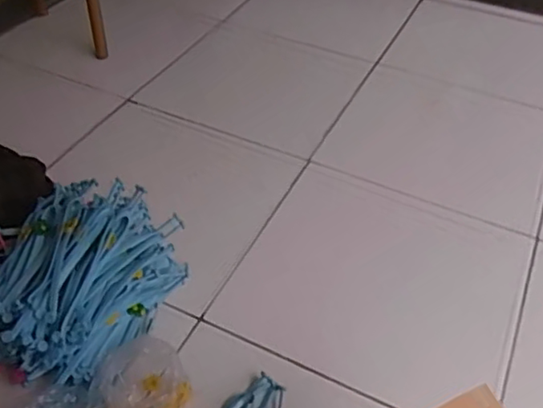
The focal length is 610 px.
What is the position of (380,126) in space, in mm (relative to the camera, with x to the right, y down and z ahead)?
(216, -154, 1223)

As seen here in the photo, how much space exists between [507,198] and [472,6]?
563 millimetres

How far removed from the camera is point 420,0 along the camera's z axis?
59.35 inches

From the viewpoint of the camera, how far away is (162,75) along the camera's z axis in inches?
49.76

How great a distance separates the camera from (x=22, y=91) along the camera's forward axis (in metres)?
1.185

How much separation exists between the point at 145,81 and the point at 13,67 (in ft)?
0.865

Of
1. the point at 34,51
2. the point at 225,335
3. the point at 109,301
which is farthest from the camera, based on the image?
the point at 34,51

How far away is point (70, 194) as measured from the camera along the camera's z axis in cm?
77.8

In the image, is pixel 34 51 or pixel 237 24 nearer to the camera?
pixel 34 51

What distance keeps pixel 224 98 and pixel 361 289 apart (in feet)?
1.892

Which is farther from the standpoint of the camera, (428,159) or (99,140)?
(428,159)

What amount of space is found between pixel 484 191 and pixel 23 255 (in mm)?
880

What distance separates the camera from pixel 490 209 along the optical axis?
1223 mm

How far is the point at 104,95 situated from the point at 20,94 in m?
0.173

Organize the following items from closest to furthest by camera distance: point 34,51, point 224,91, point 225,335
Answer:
point 225,335 → point 34,51 → point 224,91

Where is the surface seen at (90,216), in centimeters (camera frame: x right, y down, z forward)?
(-21.9, 1.5, 72.4)

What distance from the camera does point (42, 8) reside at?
1.256 metres

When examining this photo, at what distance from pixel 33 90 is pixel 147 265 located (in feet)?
1.968

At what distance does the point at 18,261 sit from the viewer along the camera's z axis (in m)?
0.729

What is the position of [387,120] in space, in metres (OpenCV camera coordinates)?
(0.232, -0.166, 1.232)

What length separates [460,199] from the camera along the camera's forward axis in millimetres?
1225

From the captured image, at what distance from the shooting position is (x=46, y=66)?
1.242 metres

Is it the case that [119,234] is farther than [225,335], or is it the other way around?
[225,335]
